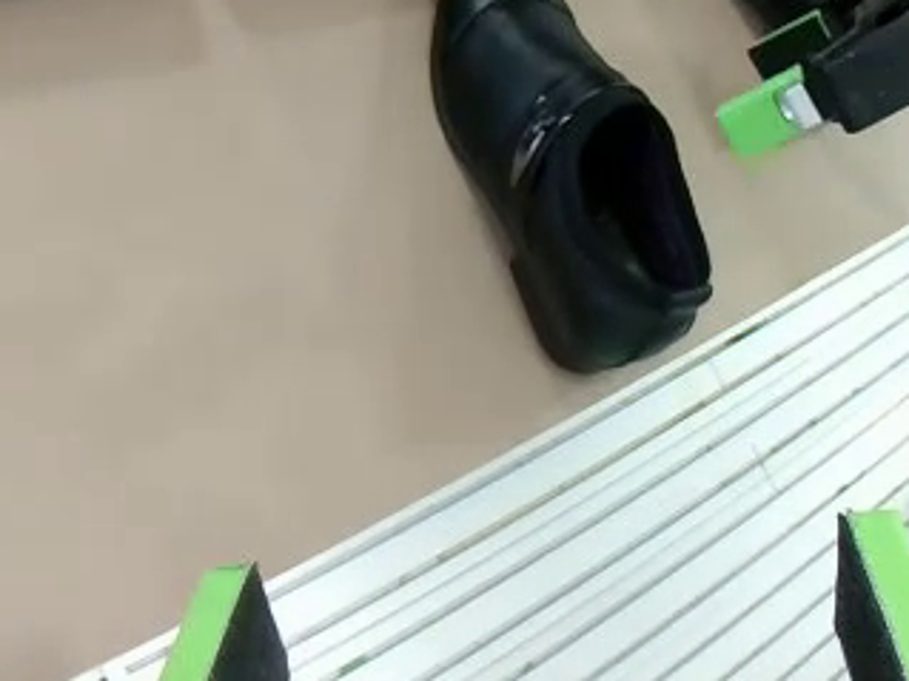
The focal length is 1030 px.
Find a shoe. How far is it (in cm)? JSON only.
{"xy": [571, 155], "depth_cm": 50.8}
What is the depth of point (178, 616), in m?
0.43
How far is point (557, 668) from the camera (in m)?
0.65
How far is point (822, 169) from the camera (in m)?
0.70
